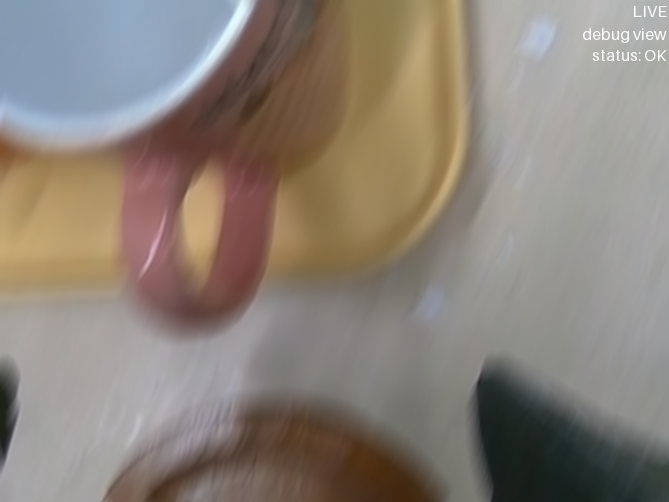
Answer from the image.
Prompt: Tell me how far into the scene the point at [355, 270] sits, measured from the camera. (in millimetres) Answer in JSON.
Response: {"answer_mm": 189}

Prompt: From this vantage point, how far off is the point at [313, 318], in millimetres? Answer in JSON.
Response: {"answer_mm": 199}

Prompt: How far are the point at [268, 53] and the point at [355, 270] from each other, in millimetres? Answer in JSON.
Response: {"answer_mm": 79}

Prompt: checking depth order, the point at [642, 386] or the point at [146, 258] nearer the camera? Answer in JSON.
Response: {"answer": "point at [146, 258]"}

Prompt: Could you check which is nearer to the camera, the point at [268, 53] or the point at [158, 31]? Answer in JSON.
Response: {"answer": "point at [268, 53]"}

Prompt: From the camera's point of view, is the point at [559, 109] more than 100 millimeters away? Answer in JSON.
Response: {"answer": true}

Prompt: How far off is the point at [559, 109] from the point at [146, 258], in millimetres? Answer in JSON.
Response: {"answer_mm": 109}

